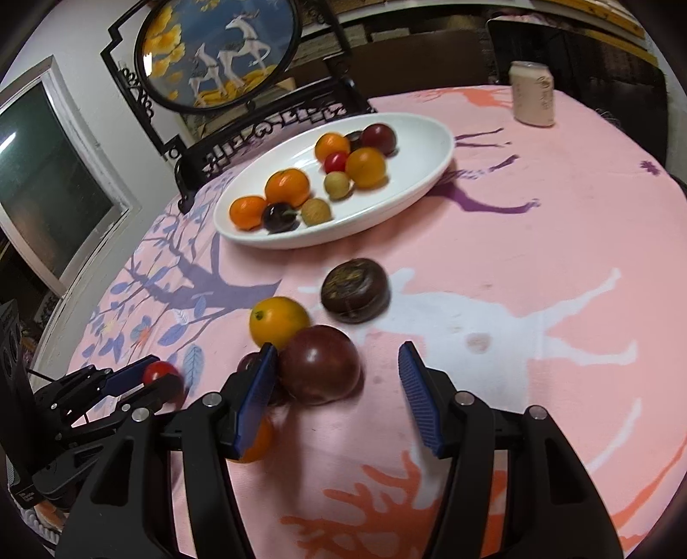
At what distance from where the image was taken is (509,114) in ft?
0.906

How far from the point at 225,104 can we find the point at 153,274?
312mm

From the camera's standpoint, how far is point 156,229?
0.422 metres

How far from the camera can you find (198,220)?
35.8 centimetres

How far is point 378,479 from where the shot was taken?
0.094 metres

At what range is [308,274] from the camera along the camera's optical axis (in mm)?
193

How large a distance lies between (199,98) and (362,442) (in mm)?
528

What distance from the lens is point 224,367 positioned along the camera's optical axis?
16.5 centimetres

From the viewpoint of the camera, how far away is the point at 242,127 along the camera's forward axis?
0.401 metres

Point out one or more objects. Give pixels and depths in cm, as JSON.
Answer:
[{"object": "yellow-orange citrus", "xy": [279, 322], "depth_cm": 13.6}, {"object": "brown mottled fruit", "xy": [356, 290], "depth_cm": 14.3}, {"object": "dark red plum", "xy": [320, 363], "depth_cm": 11.0}]

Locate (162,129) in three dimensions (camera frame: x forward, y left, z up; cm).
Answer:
(101.3, 96.0, 81.8)

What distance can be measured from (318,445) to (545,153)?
0.326 m

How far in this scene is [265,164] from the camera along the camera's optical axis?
12.67 inches

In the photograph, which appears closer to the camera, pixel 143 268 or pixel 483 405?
pixel 483 405

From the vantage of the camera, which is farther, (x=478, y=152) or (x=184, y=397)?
(x=478, y=152)

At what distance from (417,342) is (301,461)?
87 millimetres

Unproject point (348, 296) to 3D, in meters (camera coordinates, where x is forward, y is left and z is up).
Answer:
(0.143, -0.005, -0.009)

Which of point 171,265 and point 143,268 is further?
point 143,268
